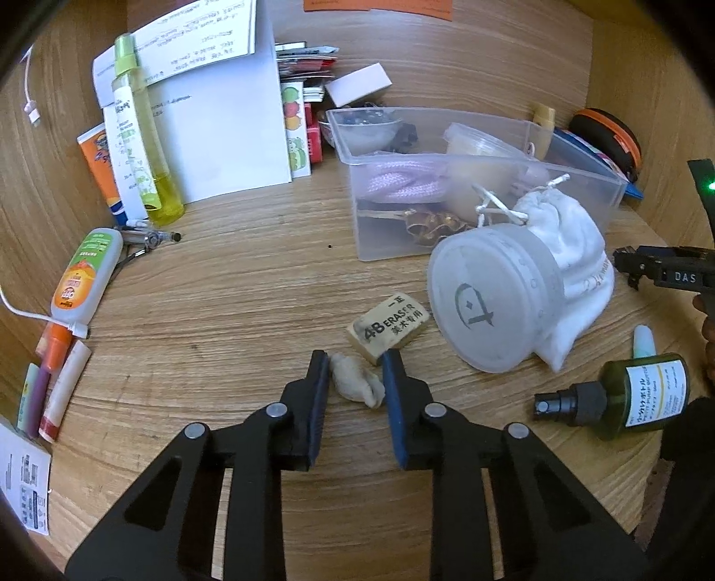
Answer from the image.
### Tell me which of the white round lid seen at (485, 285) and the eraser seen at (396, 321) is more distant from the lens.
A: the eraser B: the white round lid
A

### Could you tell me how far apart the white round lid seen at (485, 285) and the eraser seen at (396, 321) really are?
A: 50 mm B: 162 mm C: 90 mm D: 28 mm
A

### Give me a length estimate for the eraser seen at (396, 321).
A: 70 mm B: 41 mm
B

